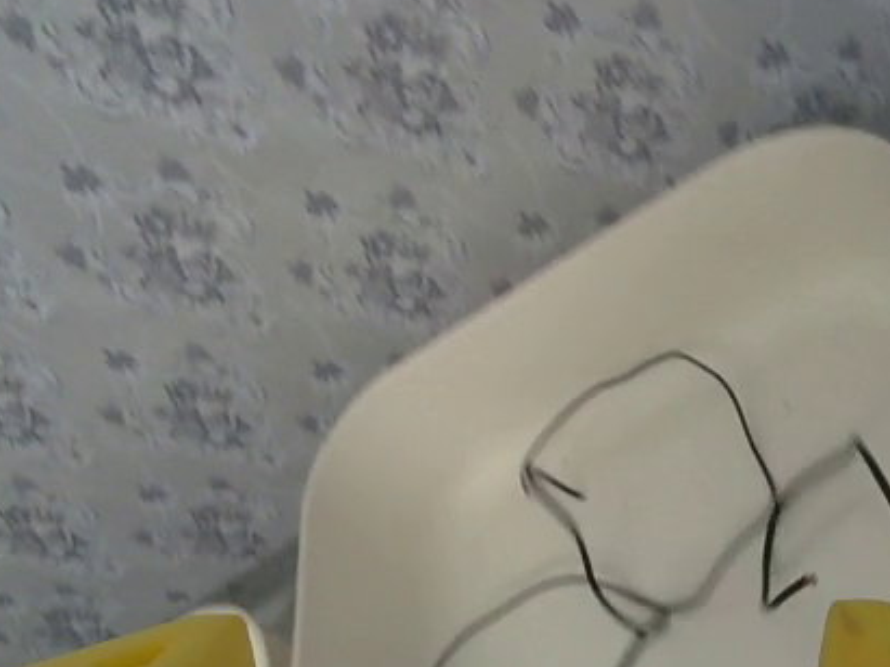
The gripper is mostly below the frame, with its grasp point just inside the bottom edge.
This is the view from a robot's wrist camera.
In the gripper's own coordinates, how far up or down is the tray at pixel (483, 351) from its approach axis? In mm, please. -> Down 83 millimetres
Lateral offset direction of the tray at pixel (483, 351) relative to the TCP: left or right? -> Left
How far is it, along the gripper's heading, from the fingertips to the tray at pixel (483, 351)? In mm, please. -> 239 millimetres
